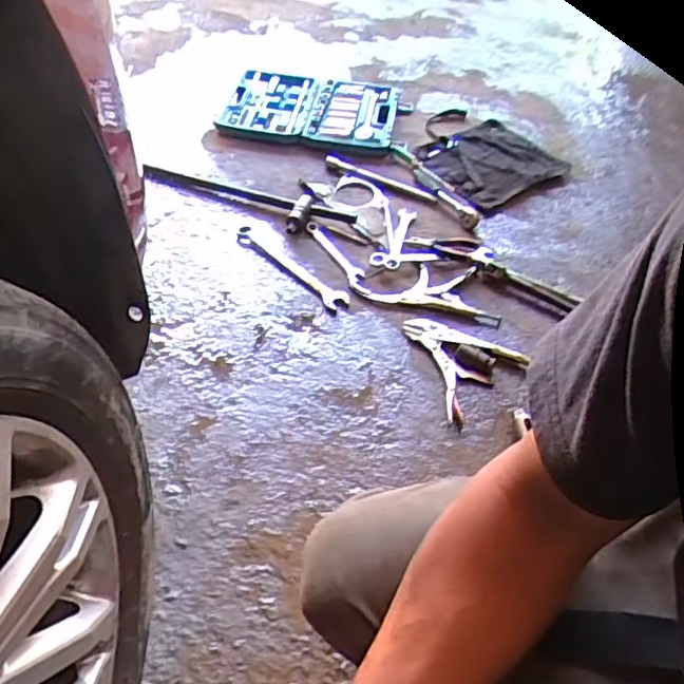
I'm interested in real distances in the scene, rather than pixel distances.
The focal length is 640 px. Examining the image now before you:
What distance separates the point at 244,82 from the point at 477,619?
52.94 inches

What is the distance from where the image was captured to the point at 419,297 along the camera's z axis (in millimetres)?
1073

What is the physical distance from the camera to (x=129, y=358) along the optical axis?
490 mm

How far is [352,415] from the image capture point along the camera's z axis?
36.71 inches

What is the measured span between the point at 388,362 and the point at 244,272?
308mm

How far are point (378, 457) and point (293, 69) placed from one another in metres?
1.130

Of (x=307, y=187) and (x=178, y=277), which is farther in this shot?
(x=307, y=187)

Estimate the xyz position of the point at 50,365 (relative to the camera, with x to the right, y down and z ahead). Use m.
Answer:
(-0.166, 0.014, 0.366)

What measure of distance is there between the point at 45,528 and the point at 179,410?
0.522m

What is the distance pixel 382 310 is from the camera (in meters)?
1.064

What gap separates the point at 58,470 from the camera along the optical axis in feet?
1.378

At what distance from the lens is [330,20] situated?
1.633 m

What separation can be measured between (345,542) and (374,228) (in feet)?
2.636

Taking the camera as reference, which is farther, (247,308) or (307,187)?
(307,187)

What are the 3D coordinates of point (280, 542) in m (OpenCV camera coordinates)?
(-0.077, 0.251, 0.804)

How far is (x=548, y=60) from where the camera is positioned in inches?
61.87

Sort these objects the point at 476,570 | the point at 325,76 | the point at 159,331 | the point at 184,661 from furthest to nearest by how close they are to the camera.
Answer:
the point at 325,76 → the point at 159,331 → the point at 184,661 → the point at 476,570

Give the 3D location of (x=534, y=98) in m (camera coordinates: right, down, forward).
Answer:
(0.448, -0.566, 1.494)

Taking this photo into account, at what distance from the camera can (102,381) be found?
0.434 metres

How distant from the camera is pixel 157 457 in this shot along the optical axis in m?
0.878

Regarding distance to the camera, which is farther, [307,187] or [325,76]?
[325,76]

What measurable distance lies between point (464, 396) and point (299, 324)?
0.956 ft

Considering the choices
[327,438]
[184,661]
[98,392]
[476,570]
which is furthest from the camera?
[327,438]
